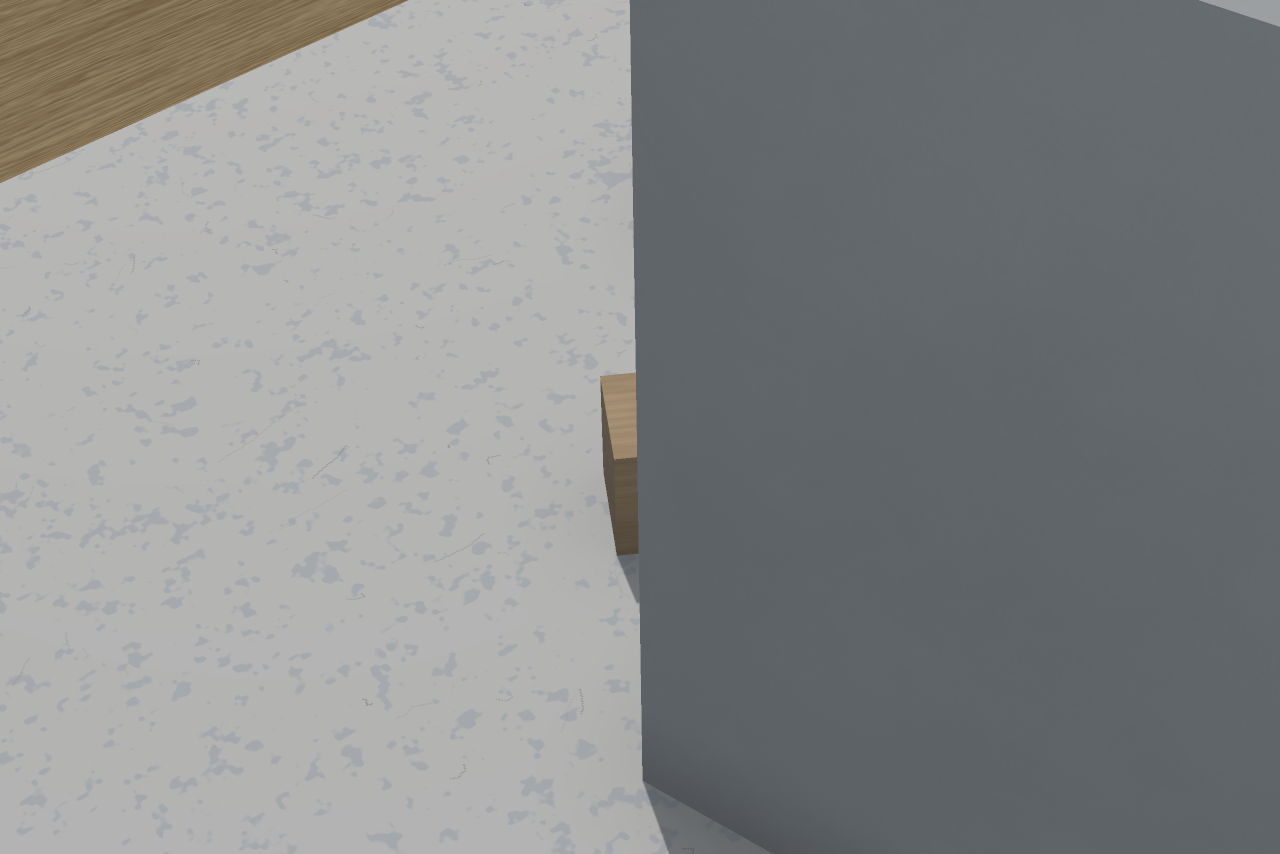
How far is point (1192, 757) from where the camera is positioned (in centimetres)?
45.5

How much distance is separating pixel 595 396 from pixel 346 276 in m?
0.116

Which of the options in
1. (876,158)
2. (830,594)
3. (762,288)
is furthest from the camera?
(830,594)

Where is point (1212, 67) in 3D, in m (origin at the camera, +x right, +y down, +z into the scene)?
(0.097, -0.061, 0.345)

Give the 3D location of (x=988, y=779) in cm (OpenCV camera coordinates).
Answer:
(8.6, 8.7, 50.5)

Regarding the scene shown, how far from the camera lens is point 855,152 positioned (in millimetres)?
404

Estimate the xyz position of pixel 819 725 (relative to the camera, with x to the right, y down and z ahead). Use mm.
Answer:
(47, 78, 534)

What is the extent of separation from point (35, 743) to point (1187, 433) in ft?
1.239

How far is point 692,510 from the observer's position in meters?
0.509

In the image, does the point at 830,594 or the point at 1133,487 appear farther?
the point at 830,594

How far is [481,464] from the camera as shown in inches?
27.58

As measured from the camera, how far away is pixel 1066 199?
1.248 ft

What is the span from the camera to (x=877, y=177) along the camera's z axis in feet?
1.328

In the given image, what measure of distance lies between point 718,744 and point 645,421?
11.7 cm

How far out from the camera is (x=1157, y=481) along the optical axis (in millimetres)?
410

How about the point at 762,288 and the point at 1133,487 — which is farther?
the point at 762,288

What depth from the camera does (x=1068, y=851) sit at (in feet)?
1.654

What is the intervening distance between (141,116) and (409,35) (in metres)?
1.366

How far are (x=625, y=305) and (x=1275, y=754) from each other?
0.368 m

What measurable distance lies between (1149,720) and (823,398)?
0.103 m

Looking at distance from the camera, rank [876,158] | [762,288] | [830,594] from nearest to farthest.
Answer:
[876,158]
[762,288]
[830,594]

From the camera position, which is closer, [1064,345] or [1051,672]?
[1064,345]

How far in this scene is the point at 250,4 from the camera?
2.320 m
